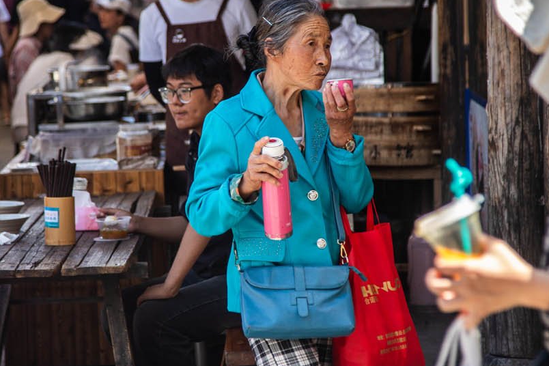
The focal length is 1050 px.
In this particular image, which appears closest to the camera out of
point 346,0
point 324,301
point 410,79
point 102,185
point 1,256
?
point 324,301

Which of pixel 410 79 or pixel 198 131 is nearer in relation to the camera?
pixel 198 131

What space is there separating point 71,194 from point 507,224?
5.80 feet

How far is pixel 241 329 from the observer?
4.25 metres

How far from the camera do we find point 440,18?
666 centimetres

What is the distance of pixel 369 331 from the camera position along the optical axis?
3.42m

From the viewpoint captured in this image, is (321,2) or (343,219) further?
(321,2)

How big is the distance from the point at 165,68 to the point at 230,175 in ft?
5.26

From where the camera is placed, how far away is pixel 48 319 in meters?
5.47

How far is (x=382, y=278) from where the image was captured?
3.49 metres

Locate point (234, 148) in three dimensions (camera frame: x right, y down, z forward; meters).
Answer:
(-0.13, -0.11, 3.45)

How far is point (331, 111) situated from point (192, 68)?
150cm

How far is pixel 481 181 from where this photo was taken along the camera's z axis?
5452 millimetres

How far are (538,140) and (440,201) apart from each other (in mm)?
2467

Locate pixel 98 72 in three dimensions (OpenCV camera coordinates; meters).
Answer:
(-1.38, -0.87, 8.18)

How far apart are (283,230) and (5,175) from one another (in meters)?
2.78

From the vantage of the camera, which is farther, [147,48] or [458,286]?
[147,48]

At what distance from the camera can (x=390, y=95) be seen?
20.5 feet

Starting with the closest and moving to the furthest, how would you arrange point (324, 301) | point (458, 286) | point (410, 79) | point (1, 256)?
point (458, 286) → point (324, 301) → point (1, 256) → point (410, 79)

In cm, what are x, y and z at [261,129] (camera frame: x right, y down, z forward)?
(-4, -18, 346)

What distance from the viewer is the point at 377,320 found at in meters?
3.44

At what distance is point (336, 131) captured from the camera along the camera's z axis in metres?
3.44

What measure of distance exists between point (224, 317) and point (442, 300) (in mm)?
2244
